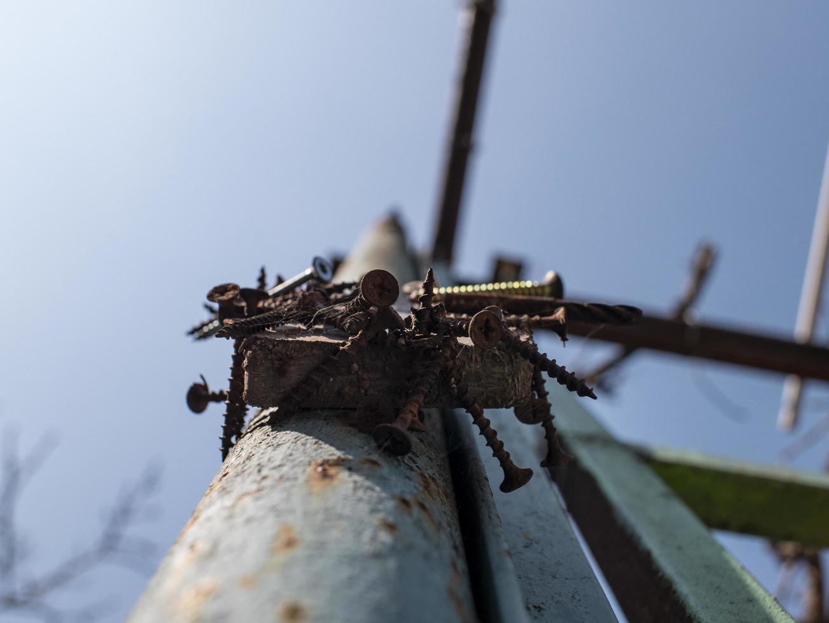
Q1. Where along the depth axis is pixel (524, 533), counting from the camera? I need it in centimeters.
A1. Roughly 27.7 cm from the viewpoint.

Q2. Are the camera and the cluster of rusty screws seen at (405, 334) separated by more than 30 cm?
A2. no

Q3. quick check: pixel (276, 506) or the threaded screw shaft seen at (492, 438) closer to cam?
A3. Going with pixel (276, 506).

